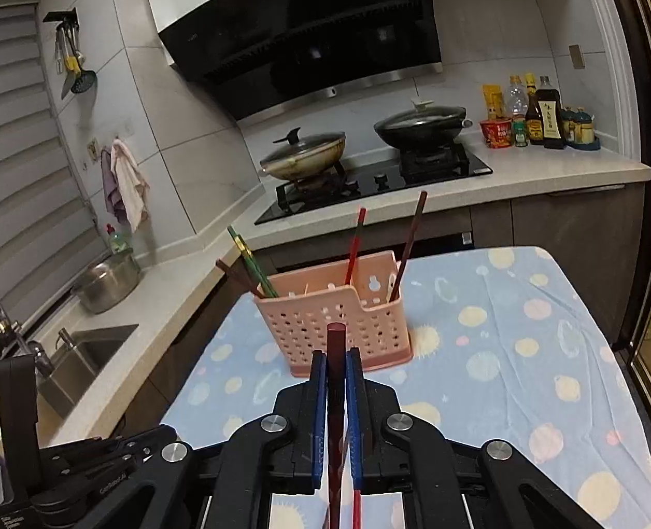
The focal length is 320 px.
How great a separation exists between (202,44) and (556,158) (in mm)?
1224

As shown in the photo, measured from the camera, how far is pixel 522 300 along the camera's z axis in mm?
443

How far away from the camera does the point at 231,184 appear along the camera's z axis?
48.90 inches

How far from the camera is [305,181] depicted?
1147 mm

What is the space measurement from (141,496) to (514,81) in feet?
4.667

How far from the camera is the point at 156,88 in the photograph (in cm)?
84.4

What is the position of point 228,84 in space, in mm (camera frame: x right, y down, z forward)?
(-391, -720, 1101)

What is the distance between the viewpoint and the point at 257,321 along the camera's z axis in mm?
632

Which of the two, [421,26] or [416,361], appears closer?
[416,361]

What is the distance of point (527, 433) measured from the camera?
26.3 cm

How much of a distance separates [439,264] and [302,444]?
559 mm

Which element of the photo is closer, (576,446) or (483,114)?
(576,446)

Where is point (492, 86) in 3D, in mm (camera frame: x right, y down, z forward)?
(662, -728, 1025)

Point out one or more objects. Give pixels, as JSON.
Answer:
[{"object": "dark brown chopstick", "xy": [336, 389]}]

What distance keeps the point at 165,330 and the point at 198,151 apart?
0.708 meters

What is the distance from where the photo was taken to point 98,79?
752 millimetres

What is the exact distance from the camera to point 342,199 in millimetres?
974

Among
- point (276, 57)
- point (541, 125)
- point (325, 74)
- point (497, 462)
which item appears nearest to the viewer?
point (497, 462)
